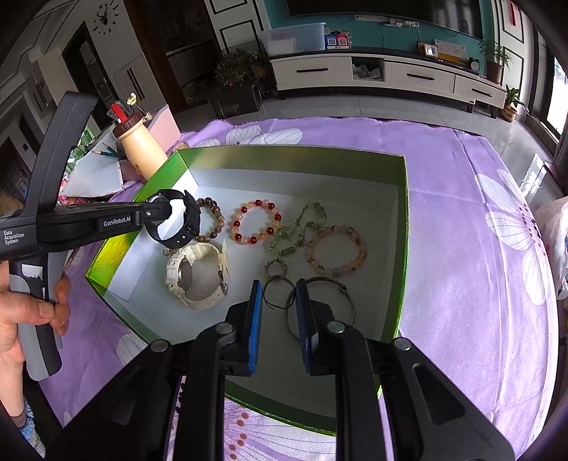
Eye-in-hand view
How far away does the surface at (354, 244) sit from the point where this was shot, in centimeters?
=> Roughly 20.0cm.
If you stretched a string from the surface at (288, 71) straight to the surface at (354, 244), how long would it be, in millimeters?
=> Estimated: 1660mm.
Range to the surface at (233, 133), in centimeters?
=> Roughly 40.7cm.
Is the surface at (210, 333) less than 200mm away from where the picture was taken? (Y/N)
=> Y.
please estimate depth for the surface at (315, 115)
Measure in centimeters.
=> The surface at (315, 115) sits about 129.7cm away.
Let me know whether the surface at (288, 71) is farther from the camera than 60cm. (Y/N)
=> Y.
